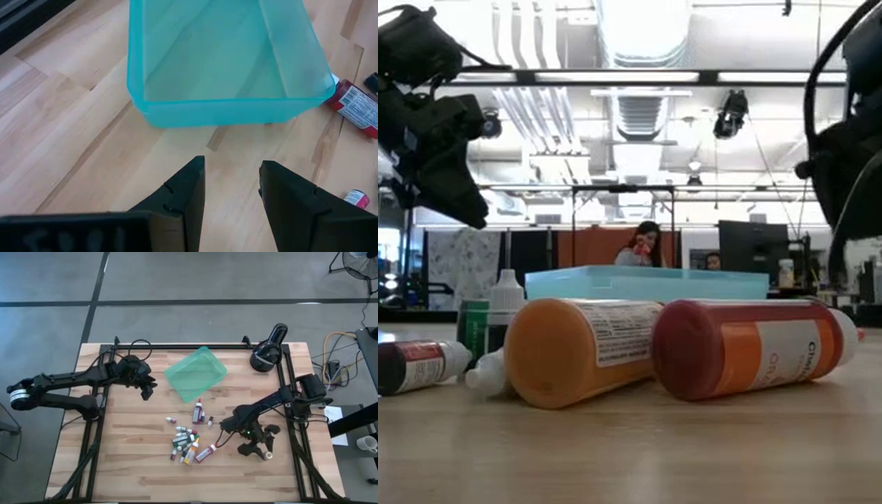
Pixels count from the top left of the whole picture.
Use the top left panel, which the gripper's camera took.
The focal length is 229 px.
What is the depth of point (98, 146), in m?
0.215
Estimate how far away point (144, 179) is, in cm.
21.2
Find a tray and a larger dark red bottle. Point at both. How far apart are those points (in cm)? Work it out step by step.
Tray: pixel (220, 63), depth ≈ 28.1 cm
Larger dark red bottle: pixel (364, 110), depth ≈ 25.6 cm
Difference across the image ≈ 17.4 cm
Depth difference = 28.1 - 25.6 = 2.5 cm
Straight-line distance = sqrt(difference across the image^2 + depth difference^2) = sqrt(17.4^2 + 2.5^2) = 17.6 cm
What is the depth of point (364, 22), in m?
0.372
